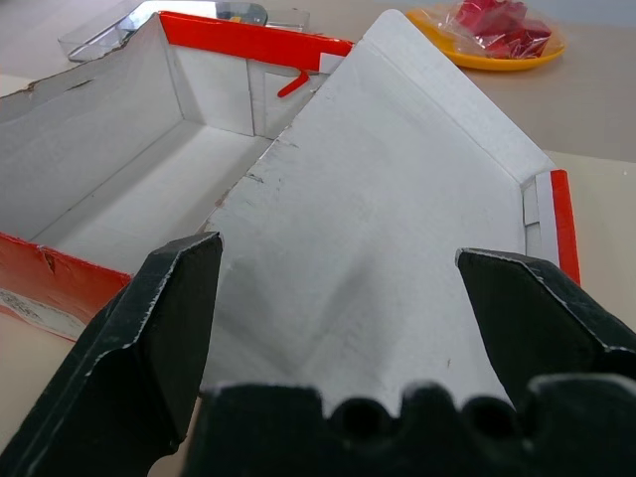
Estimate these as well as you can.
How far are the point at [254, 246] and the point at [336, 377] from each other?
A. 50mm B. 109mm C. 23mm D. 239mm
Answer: A
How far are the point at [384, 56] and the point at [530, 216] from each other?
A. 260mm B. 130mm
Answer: B
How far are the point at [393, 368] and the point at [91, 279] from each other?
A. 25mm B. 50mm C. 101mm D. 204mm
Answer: C
